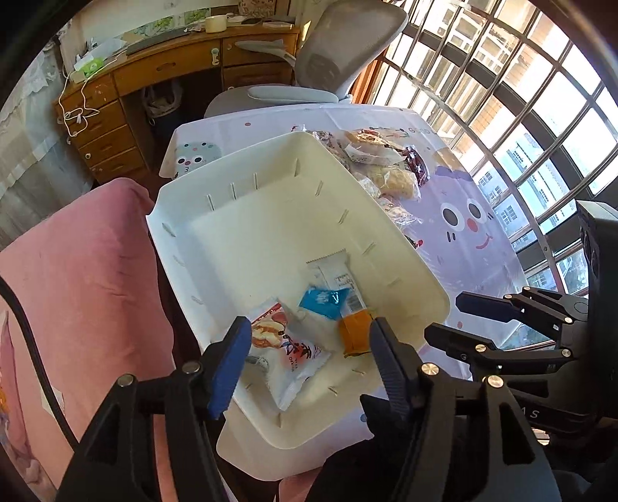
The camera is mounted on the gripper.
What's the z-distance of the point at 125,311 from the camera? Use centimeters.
around 38.7 cm
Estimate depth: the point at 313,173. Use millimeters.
around 347 mm
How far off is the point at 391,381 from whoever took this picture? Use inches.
around 3.2 in
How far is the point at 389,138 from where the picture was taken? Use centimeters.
around 47.6 cm
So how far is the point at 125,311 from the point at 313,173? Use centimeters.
around 46.0 cm
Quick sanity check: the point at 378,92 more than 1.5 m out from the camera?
no
